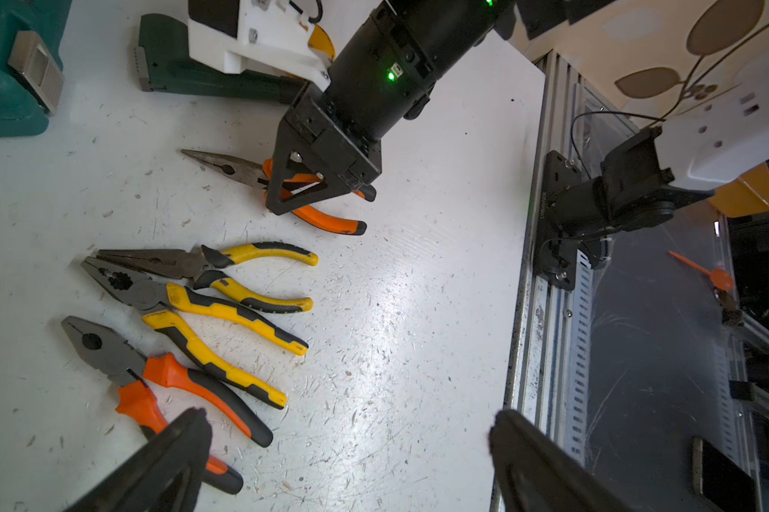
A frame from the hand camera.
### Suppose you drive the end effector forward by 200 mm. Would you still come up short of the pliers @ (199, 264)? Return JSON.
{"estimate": false}

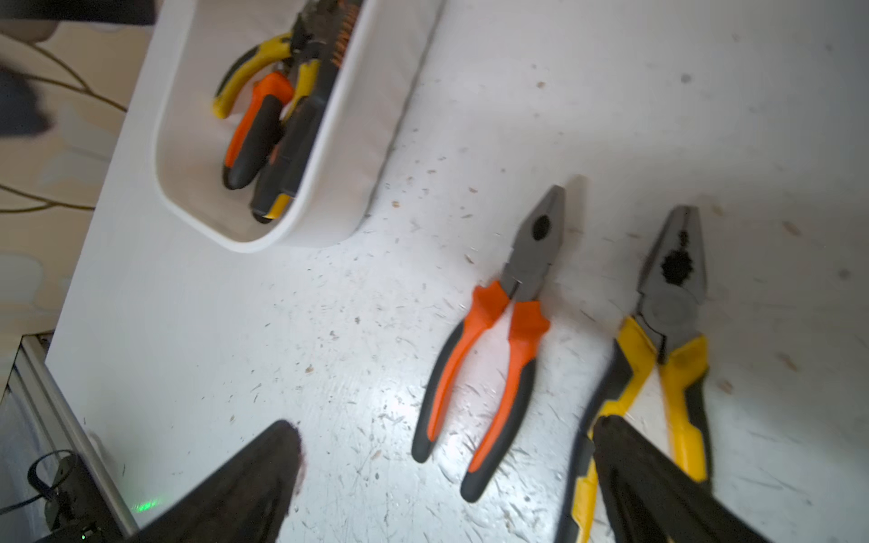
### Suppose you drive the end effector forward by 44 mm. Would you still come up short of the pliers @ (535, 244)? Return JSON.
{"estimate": true}

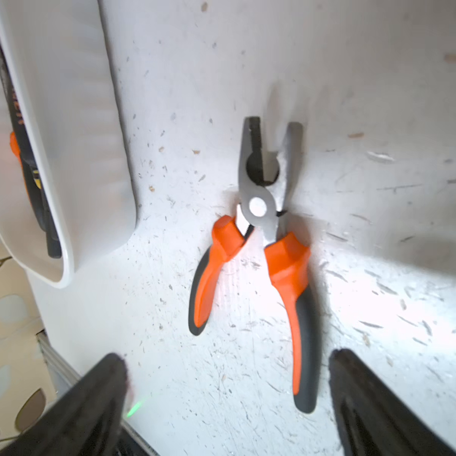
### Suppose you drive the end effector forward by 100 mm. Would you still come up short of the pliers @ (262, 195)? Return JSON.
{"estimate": false}

